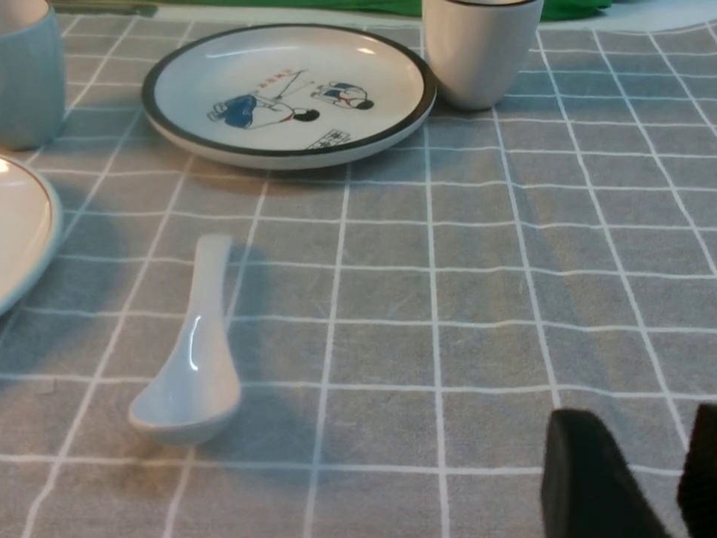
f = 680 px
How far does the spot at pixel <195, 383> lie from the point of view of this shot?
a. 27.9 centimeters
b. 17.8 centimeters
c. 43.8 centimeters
a
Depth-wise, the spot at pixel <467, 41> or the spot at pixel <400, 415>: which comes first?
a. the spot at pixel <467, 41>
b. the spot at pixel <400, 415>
b
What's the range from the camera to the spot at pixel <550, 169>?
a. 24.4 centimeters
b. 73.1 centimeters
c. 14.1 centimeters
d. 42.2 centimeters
d
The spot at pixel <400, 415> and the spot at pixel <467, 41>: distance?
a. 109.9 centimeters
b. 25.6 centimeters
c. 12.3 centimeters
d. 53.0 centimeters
b
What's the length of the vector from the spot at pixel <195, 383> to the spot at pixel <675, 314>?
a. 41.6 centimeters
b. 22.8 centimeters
b
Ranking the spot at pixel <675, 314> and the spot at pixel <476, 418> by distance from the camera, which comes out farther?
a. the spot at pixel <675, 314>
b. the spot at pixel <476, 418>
a
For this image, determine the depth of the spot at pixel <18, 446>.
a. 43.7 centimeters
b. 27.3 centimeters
b
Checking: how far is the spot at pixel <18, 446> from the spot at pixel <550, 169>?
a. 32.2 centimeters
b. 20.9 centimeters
a
